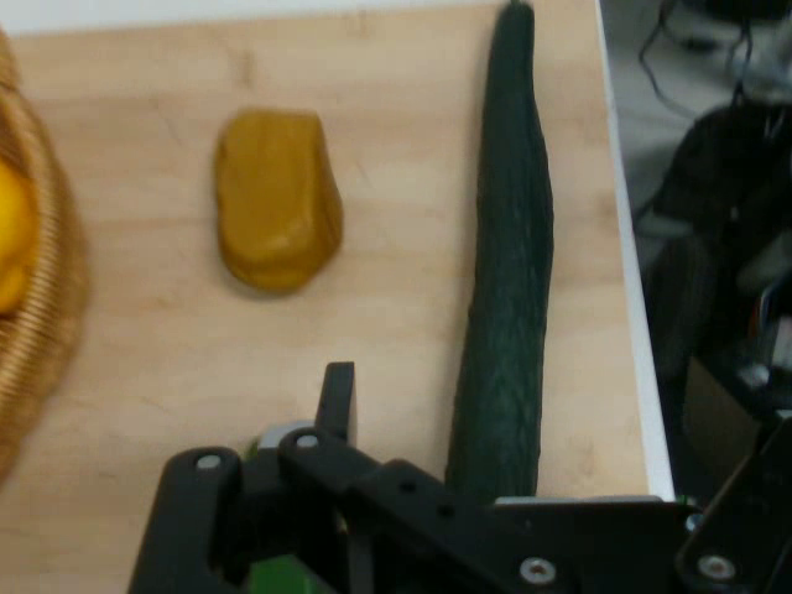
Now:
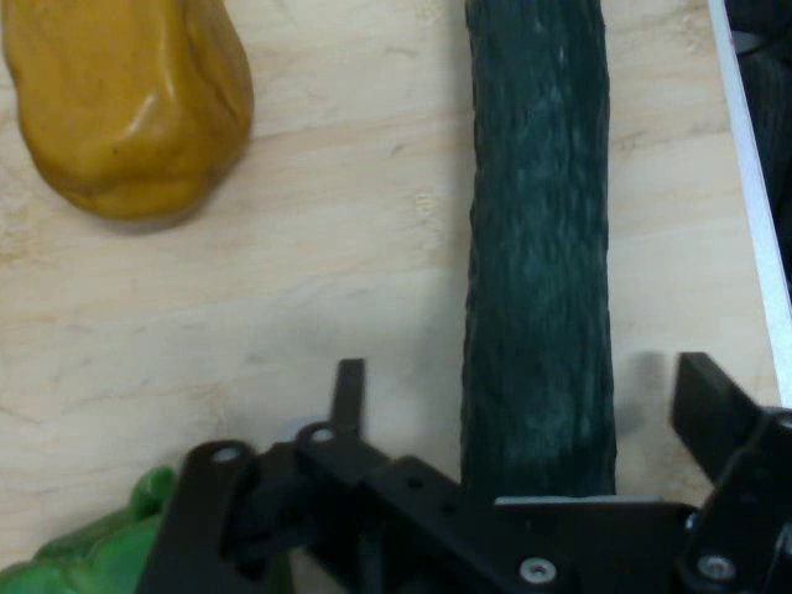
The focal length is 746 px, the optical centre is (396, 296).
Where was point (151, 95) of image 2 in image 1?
[297, 222]
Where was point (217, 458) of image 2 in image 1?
on the gripper
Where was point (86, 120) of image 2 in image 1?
[259, 230]
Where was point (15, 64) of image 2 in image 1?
[222, 195]
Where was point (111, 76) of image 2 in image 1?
[277, 208]
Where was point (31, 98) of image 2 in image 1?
[229, 214]
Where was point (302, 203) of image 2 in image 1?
[365, 294]
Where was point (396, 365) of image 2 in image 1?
[412, 398]
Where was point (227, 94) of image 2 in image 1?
[333, 226]
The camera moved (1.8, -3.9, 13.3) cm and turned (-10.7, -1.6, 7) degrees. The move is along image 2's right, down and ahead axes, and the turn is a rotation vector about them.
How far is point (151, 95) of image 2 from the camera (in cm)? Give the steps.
In image 1: (297, 222)
Lens distortion: small
Without the rotation = (297, 222) rotated by (10.7, 1.6, -7) degrees = (298, 90)
Parallax in x = 298 - 151 = 147 px
Pixels from centre = 298 - 396 = -98 px
Depth = (focal length * move right - pixels from centre * move ahead) / parallax = (746 * 1.8 - (-98) * 13.3) / 147 = (1342.8 - (-1303.4)) / 147 = 2646.2 / 147 = 18.0 cm
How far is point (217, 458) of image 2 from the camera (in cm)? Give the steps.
In image 1: it moves with the camera, so can't triangulate
Depth ~ 13.2 cm
